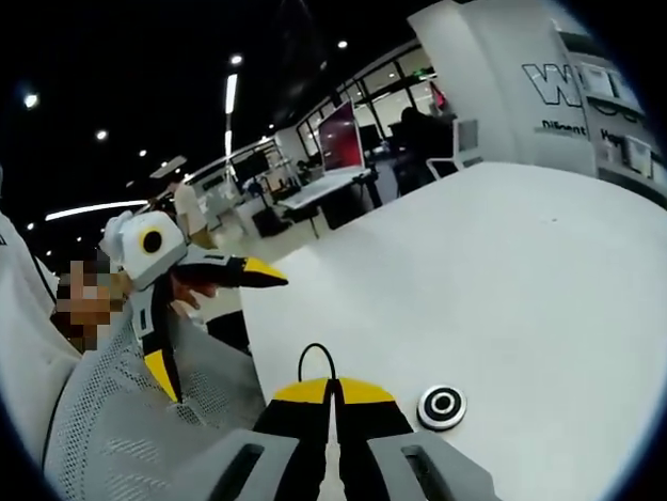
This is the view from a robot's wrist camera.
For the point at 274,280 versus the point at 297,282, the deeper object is the point at 297,282.
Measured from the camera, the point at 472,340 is 19.0 centimetres away.
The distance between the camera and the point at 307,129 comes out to 453.8 centimetres.
